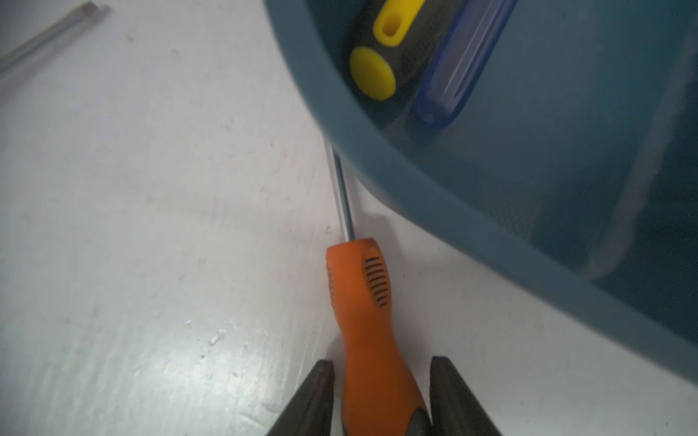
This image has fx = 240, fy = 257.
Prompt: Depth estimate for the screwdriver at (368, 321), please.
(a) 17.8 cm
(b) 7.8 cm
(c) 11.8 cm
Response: b

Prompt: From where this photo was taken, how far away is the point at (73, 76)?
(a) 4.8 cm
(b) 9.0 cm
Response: b

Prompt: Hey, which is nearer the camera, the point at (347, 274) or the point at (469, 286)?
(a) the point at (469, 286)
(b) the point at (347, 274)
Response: b

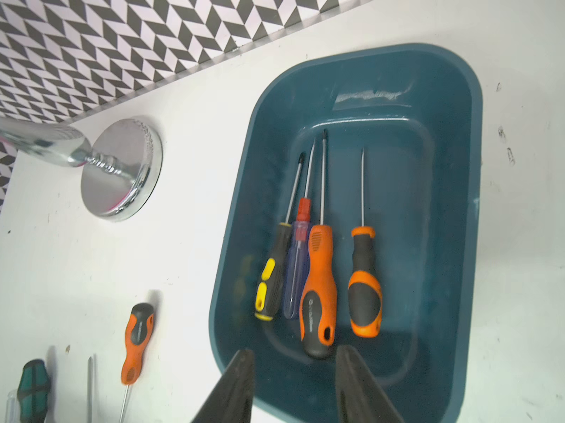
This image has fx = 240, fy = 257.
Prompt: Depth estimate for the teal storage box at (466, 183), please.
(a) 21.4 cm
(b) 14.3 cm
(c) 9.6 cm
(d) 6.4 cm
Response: b

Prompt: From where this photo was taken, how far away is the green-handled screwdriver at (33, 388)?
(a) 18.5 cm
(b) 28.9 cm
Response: b

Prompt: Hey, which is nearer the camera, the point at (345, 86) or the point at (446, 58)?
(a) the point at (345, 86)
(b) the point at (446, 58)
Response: b

